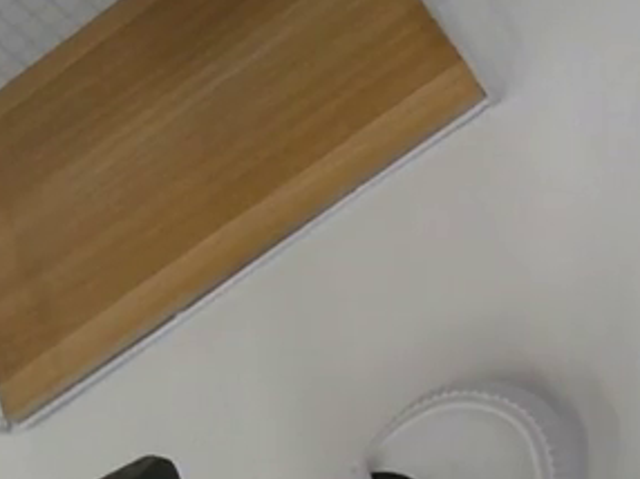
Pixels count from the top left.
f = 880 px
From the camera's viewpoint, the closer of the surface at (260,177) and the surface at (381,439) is the surface at (381,439).
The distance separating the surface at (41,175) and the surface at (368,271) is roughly 204 millimeters.
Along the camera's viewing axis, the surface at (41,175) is 514 millimeters out.
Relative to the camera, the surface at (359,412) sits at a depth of 394 millimeters.
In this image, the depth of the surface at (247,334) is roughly 435 millimeters.
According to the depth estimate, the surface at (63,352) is 463 millimeters from the camera.
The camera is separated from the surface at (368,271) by 418 millimeters.
